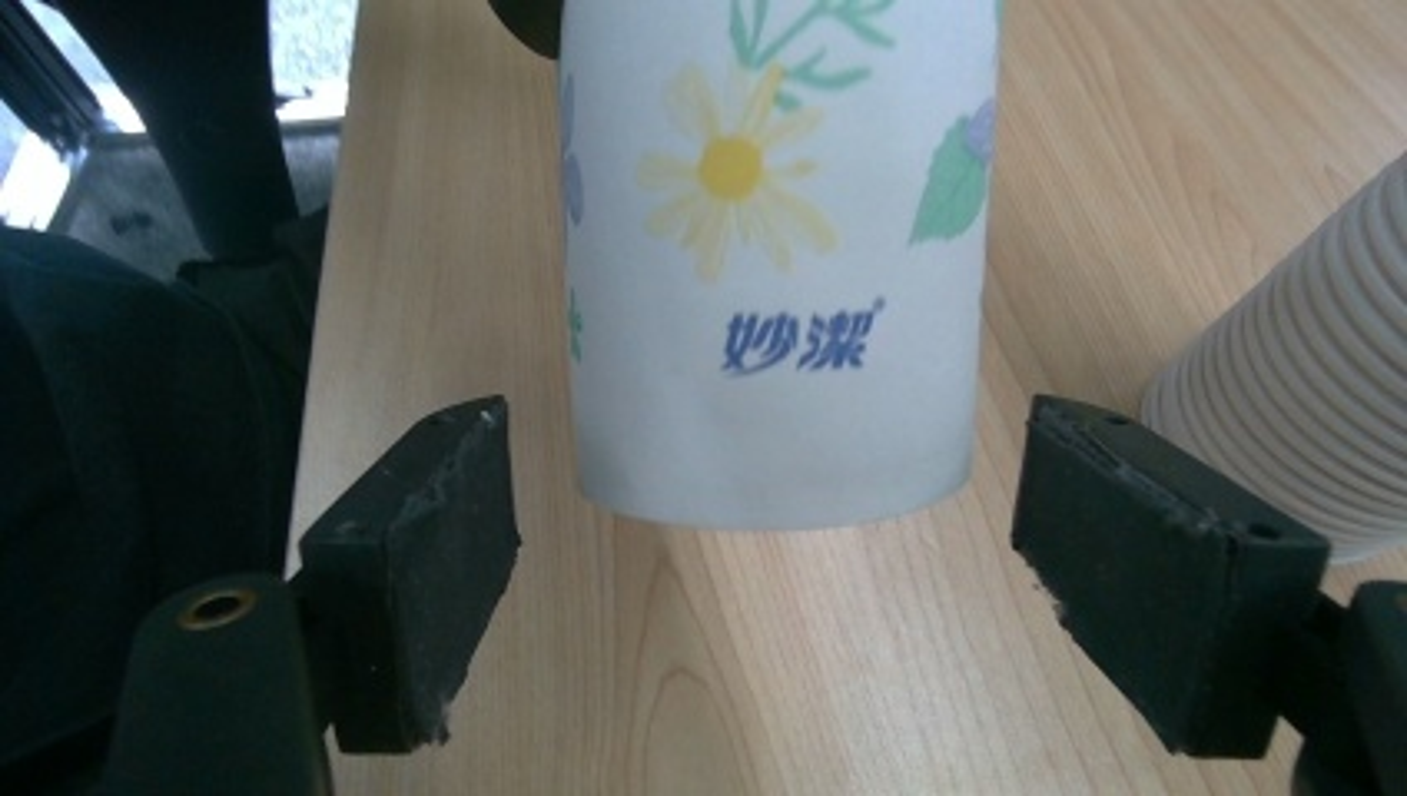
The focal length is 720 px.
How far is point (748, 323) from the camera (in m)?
0.093
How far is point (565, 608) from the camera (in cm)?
18.8
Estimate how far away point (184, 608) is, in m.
0.063
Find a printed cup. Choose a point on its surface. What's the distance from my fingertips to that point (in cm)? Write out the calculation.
Where the fingertips would meet: at (759, 439), depth ≈ 11.2 cm
Printed cup: at (771, 250), depth ≈ 9.1 cm
Forward = object depth − fingertip depth = 9.1 − 11.2 = -2.1 cm
Right of the fingertips ≈ 0.0 cm
Down from the fingertips ≈ -2.5 cm
Distance = √(forward² + right² + down²) = √((-2.1)² + 0.0² + (-2.5)²) = 3.3 cm
